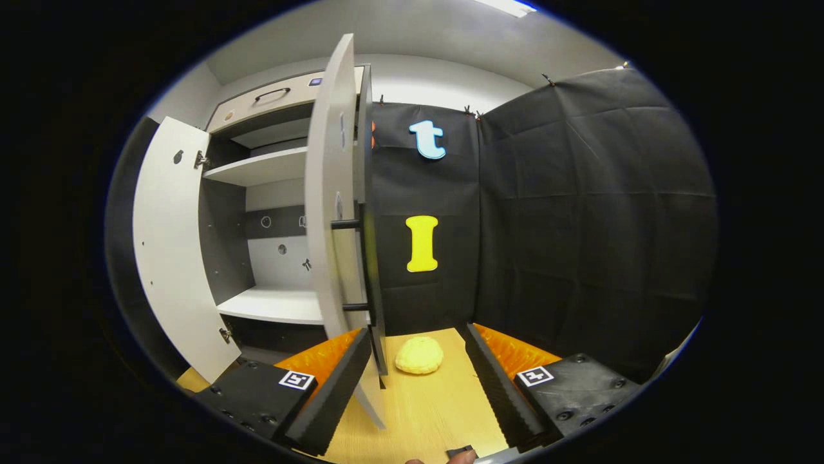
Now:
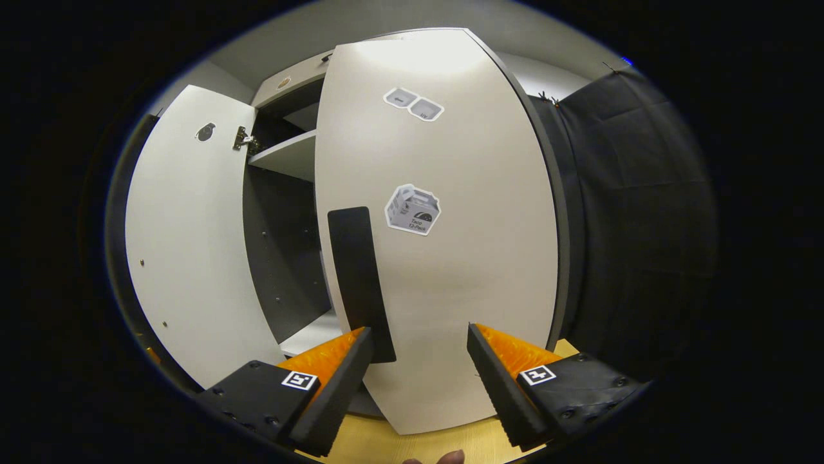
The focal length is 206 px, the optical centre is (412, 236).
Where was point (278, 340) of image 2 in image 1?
[216, 303]
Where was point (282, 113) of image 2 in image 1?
[229, 136]
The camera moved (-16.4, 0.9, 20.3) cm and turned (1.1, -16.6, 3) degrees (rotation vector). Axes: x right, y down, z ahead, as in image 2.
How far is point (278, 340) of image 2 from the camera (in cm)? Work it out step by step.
In image 1: (216, 303)
Lens distortion: too large to triangulate
Depth by eye ≈ 32.1 cm
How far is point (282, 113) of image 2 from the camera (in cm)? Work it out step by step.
In image 1: (229, 136)
Lens distortion: too large to triangulate
Depth by eye ≈ 34.4 cm
